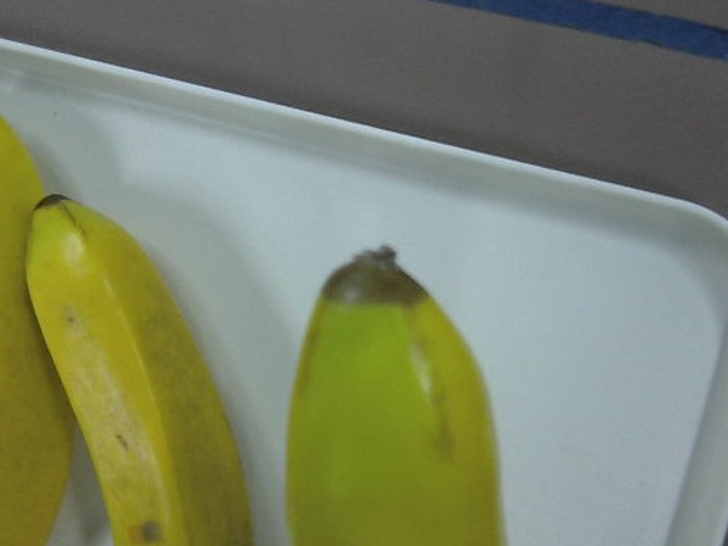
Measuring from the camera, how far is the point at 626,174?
204 millimetres

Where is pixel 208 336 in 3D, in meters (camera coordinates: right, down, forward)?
(-0.053, 0.022, 0.227)

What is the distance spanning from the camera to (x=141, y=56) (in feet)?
0.760

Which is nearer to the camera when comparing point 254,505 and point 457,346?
point 457,346

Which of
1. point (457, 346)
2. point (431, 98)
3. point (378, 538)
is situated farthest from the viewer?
point (431, 98)

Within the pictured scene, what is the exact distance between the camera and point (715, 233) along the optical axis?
19.1cm

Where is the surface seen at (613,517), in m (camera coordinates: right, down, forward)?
(0.075, 0.074, 0.203)

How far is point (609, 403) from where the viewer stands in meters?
0.203

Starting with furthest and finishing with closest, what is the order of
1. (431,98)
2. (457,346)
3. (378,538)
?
(431,98) > (457,346) > (378,538)

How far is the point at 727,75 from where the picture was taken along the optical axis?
19.9 cm

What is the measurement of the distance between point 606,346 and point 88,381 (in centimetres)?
15.4

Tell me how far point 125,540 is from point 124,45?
6.40 inches

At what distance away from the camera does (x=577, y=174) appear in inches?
8.12

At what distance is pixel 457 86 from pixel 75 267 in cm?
12.9

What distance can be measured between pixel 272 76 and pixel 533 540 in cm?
17.1

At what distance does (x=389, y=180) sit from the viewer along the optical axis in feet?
0.704

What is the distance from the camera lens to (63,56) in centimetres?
22.6

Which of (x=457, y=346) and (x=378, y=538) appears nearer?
(x=378, y=538)

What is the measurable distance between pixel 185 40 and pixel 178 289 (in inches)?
3.37

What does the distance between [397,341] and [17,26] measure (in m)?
0.192

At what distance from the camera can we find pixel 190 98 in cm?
22.1

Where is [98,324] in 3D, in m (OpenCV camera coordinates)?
(-0.077, 0.015, 0.194)

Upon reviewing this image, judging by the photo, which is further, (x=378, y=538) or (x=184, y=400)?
(x=184, y=400)
